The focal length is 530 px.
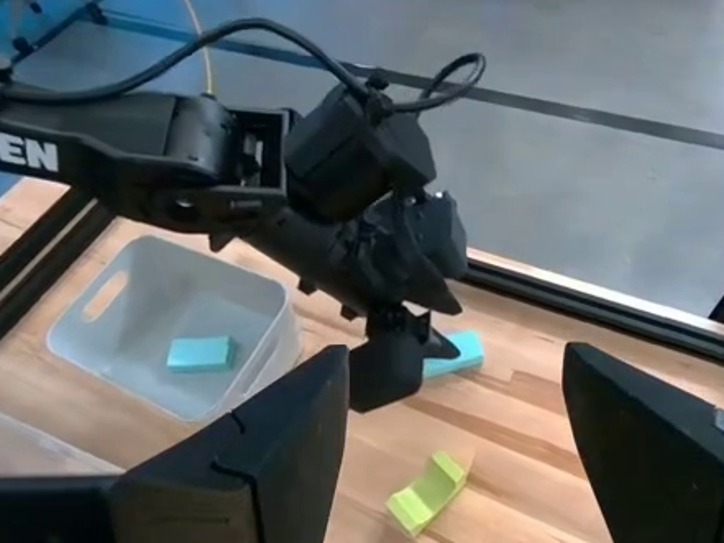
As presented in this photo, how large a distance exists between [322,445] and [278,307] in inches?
18.16

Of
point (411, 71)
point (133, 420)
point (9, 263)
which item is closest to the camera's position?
point (133, 420)

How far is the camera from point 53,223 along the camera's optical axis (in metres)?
0.691

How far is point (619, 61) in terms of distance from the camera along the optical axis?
2016mm

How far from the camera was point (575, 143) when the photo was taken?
5.924 feet

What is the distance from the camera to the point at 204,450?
0.214 ft

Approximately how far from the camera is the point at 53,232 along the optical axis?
0.687 meters

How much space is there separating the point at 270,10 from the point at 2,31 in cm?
135.5

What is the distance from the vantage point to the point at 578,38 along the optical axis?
7.027 ft

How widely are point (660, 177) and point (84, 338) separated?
170.6 centimetres

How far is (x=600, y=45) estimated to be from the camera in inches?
82.30

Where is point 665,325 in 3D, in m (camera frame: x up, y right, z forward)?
(-0.050, 0.279, 0.463)

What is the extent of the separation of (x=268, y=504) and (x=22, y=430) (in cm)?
50.4

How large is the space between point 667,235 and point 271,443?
1725 mm

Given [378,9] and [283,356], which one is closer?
[283,356]

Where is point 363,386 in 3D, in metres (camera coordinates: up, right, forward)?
(-0.081, 0.002, 0.377)

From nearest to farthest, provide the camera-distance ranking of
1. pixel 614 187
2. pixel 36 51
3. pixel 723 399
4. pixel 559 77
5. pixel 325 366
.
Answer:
1. pixel 325 366
2. pixel 723 399
3. pixel 614 187
4. pixel 559 77
5. pixel 36 51

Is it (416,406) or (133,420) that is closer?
(416,406)

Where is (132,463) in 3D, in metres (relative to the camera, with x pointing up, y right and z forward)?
(-0.174, -0.207, 0.503)

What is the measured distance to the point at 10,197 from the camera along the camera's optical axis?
0.758 metres

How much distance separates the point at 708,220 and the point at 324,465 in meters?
1.790

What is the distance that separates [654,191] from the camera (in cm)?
162.2

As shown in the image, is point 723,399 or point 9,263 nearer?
point 723,399
